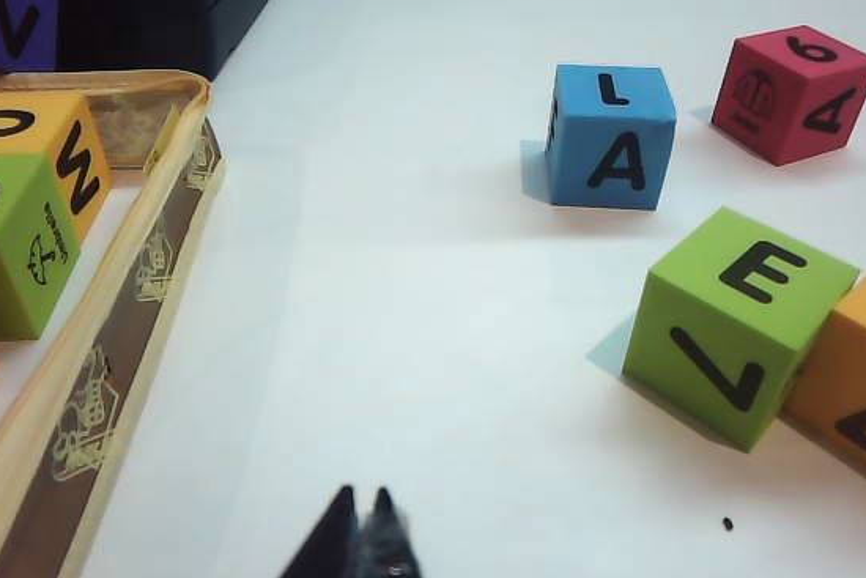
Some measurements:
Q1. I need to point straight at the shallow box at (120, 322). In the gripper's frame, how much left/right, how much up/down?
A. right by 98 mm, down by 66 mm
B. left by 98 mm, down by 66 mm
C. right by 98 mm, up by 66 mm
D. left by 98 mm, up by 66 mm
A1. B.

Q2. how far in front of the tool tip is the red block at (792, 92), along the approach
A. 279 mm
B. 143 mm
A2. A.

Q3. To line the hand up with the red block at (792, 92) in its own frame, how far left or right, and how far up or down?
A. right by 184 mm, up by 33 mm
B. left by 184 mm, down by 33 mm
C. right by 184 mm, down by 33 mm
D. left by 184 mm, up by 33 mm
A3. C.

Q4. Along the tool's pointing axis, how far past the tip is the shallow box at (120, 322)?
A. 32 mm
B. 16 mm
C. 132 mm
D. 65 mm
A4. C.

